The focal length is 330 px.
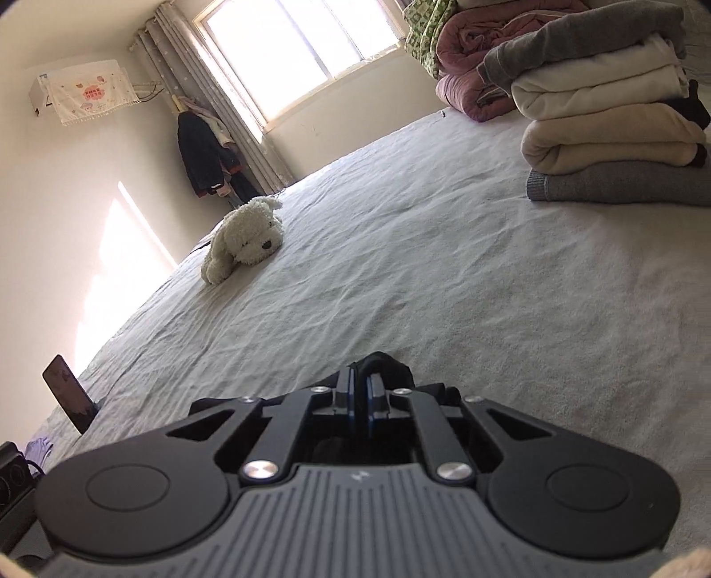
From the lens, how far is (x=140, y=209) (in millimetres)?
1982

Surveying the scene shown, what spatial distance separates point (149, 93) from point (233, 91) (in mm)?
811

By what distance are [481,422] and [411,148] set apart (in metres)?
0.877

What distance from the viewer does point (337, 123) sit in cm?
235.9

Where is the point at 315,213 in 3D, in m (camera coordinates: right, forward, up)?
(-0.096, 0.744, 0.188)

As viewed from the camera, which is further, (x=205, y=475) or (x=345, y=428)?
(x=345, y=428)

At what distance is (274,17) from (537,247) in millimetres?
2980

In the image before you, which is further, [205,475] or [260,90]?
[260,90]

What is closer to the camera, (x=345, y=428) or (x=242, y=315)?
(x=345, y=428)

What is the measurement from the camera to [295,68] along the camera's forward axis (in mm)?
2230

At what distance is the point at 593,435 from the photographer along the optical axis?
0.352 ft

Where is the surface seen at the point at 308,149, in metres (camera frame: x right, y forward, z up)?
(-0.407, 2.527, 1.203)

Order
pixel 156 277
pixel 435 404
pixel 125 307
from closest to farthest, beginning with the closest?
pixel 435 404 < pixel 125 307 < pixel 156 277

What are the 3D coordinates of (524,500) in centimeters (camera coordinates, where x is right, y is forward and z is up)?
(2.9, 4.3, -3.5)

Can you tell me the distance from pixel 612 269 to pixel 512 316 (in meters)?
0.080

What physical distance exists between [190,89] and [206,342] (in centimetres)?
284.5

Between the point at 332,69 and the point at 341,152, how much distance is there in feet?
2.397

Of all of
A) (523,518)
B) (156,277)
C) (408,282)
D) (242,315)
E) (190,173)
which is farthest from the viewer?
(190,173)

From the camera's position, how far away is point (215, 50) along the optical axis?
2112mm

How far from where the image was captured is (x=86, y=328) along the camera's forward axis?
4.854 feet

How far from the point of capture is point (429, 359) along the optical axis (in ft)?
0.665

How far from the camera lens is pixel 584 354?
0.461 ft

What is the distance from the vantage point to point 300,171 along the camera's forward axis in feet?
8.691
